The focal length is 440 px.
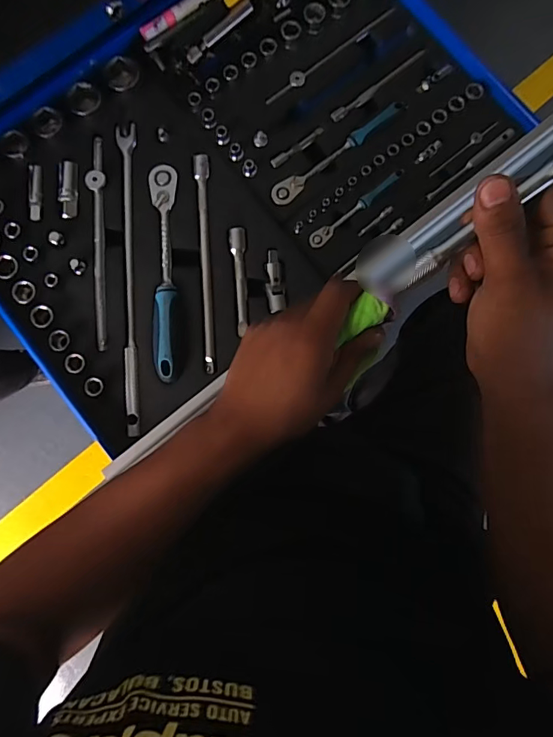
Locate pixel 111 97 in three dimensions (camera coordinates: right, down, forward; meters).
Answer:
(-0.189, -0.312, 0.508)

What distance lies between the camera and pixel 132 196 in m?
0.498

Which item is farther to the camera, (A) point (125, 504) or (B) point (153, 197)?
(B) point (153, 197)

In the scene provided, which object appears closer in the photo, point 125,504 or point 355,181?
point 125,504

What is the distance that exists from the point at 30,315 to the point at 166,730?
1.342 feet

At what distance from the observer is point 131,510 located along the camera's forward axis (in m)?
0.309

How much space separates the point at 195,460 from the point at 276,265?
25.6cm

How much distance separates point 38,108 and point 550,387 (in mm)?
575

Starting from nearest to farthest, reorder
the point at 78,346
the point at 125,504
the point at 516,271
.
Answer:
the point at 516,271 → the point at 125,504 → the point at 78,346

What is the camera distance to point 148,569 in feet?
1.083

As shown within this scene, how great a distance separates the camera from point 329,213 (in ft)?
1.618

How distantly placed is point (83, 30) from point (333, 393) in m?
0.466

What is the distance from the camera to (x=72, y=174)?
50.0 centimetres

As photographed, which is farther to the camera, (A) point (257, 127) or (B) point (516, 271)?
(A) point (257, 127)

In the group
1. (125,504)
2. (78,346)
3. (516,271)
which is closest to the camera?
(516,271)

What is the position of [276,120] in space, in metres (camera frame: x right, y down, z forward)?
(0.000, -0.285, 0.507)

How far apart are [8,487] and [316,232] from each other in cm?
134.0

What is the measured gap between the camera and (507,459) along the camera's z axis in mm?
312

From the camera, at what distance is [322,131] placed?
50.6cm

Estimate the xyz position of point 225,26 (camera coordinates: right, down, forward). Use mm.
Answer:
(-59, -391, 505)

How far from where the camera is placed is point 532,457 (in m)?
0.300

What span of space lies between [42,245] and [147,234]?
0.114 m

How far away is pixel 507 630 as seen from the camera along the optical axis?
0.307 metres
